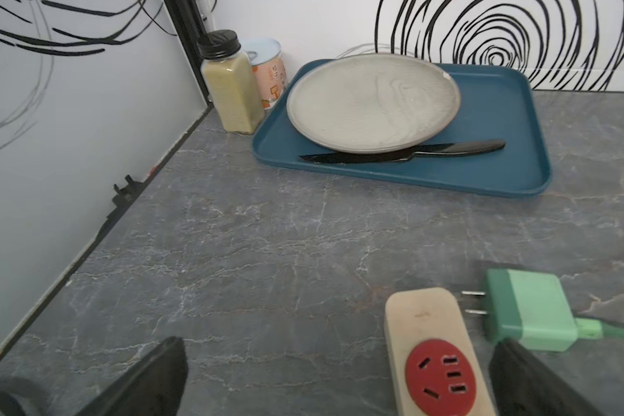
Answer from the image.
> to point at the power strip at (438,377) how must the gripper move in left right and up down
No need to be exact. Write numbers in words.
Right by five centimetres and down by eight centimetres
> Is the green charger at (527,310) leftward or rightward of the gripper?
Right
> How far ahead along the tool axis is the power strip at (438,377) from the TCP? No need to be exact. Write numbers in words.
Four centimetres
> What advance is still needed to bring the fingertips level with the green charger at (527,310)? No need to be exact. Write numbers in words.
Seven centimetres
